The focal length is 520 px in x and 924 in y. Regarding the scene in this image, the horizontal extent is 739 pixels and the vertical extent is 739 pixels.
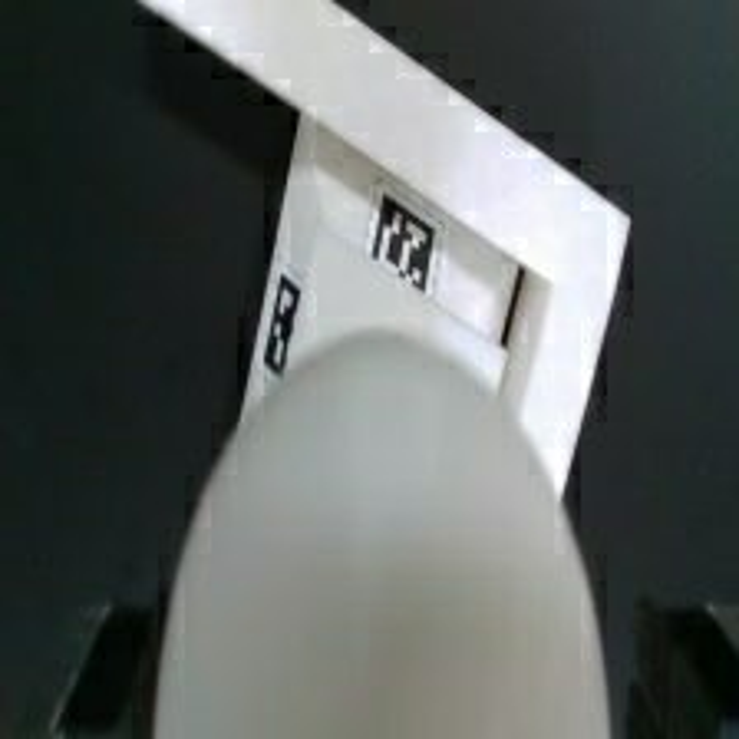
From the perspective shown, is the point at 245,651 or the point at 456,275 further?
the point at 456,275

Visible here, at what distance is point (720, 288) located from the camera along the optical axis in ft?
0.662

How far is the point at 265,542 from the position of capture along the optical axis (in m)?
0.064

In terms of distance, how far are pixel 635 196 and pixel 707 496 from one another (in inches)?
3.01

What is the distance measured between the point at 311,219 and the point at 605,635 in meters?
0.153

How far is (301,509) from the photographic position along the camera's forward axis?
65mm

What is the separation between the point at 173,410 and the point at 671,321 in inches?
7.63

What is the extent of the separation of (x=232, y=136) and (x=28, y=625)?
139mm

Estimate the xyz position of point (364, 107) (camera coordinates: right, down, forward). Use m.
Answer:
(-0.003, -0.045, 0.163)

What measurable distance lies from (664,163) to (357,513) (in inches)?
7.09

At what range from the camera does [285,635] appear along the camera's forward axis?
2.45 inches

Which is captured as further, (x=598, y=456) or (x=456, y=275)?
(x=598, y=456)

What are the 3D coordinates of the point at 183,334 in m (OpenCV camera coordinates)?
(-0.073, -0.006, 0.199)

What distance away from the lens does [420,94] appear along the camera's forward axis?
0.534ft

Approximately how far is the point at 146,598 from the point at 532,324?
16.0cm

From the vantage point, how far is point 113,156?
192mm

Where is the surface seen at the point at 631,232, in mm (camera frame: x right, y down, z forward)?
(98, -28, 199)

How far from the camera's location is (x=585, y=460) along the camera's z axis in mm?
208

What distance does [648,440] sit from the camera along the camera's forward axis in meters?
0.208

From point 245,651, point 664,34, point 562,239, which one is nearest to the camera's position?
point 245,651

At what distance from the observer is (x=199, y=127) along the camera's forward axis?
191 mm

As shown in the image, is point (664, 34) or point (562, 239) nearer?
point (562, 239)

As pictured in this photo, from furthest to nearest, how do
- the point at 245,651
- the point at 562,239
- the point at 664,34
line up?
the point at 664,34 > the point at 562,239 > the point at 245,651
